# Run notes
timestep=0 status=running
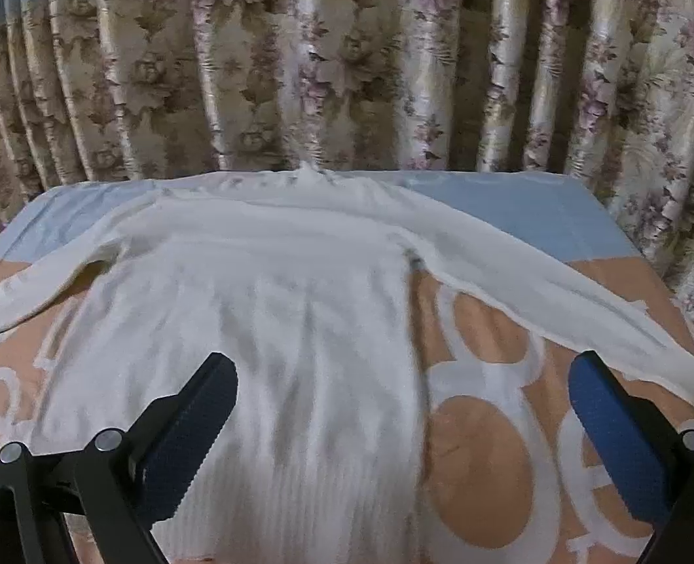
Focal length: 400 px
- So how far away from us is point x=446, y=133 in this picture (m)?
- Roughly 0.715 m
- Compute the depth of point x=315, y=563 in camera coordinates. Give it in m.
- Roughly 0.220 m
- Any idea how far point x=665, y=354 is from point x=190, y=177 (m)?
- Roughly 0.718 m
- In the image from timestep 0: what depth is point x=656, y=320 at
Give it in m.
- Roughly 0.349 m
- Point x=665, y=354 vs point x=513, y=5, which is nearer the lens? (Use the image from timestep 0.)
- Point x=665, y=354
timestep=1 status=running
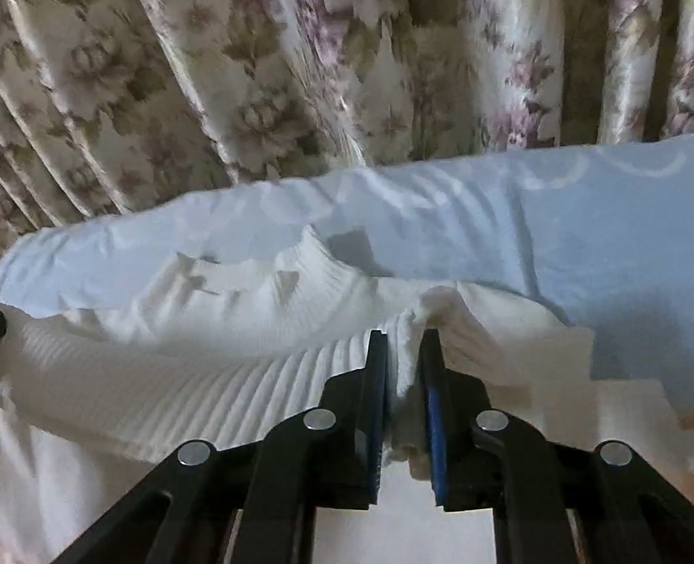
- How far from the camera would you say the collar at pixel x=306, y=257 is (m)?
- Roughly 0.292 m
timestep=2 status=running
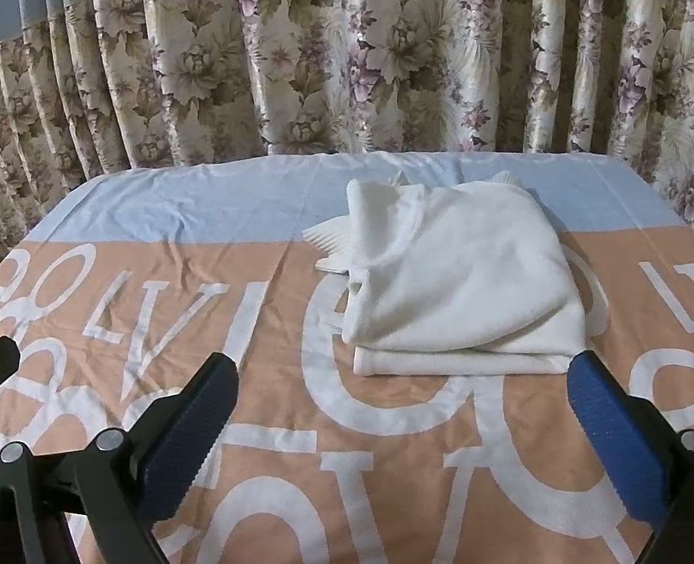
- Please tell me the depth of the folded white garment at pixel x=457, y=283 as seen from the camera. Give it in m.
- Roughly 0.313 m
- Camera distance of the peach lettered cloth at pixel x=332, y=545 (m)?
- Roughly 0.209 m
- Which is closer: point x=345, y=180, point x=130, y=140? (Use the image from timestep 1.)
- Point x=345, y=180
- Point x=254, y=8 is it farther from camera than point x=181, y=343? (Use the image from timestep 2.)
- Yep
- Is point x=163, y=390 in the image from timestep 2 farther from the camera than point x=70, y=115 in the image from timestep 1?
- Nope
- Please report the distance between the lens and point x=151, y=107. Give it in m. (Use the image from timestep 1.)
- Roughly 0.577 m
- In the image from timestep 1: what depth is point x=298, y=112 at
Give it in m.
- Roughly 0.596 m
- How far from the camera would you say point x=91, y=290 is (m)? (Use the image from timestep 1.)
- Roughly 0.363 m
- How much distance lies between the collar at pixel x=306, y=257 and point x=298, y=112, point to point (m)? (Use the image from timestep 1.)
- Roughly 0.394 m
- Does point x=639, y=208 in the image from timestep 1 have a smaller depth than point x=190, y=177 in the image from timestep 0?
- Yep
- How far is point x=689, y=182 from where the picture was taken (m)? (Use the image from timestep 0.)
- Roughly 0.549 m
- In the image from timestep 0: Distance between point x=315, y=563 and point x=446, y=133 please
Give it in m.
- Roughly 0.714 m
